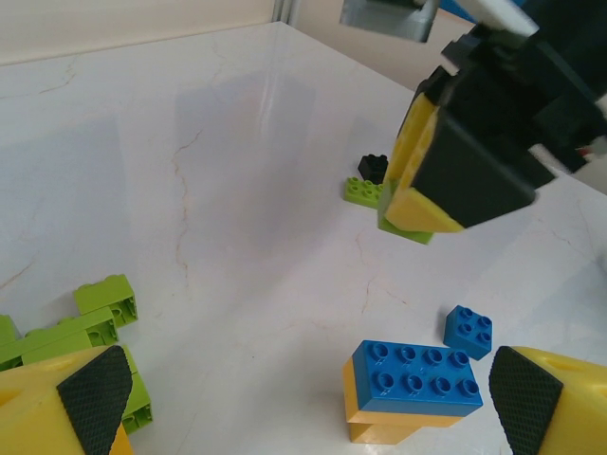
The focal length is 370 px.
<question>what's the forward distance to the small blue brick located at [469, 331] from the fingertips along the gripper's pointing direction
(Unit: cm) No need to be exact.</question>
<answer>16 centimetres</answer>
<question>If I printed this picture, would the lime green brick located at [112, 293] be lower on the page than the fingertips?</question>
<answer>No</answer>
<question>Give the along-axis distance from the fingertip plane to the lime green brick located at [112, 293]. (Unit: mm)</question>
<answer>124 millimetres</answer>
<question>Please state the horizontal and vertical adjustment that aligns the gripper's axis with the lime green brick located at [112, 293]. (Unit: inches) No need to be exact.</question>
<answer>5 inches to the left; 3 inches down</answer>
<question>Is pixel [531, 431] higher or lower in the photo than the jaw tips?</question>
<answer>Lower</answer>
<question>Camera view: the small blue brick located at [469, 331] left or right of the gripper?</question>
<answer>Right</answer>
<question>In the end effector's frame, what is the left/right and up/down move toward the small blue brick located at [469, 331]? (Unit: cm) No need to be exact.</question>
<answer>13 centimetres to the right; 13 centimetres down</answer>
